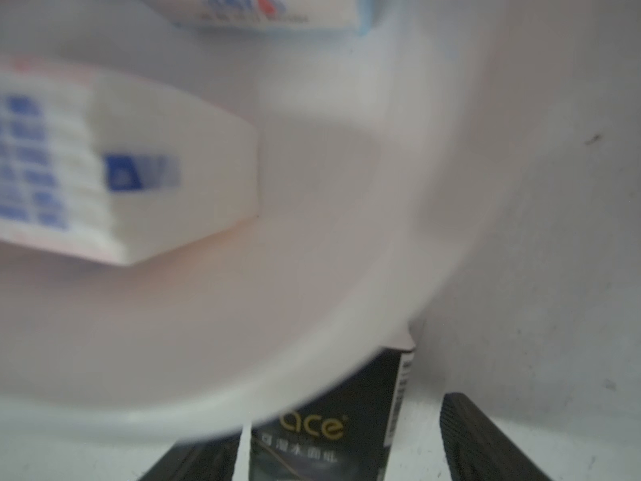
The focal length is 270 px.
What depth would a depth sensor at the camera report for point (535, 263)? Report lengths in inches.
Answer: 3 in
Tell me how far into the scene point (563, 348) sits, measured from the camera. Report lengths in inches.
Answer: 4 in
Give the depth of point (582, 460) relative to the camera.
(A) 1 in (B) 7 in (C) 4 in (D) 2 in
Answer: (C) 4 in
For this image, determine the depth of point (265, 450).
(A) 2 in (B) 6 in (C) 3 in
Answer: (C) 3 in
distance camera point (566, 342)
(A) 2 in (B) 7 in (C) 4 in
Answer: (C) 4 in
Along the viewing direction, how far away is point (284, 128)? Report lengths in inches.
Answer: 3 in
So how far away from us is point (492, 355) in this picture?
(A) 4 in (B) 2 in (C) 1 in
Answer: (A) 4 in
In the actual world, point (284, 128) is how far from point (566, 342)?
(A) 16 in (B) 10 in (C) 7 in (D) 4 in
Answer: (D) 4 in
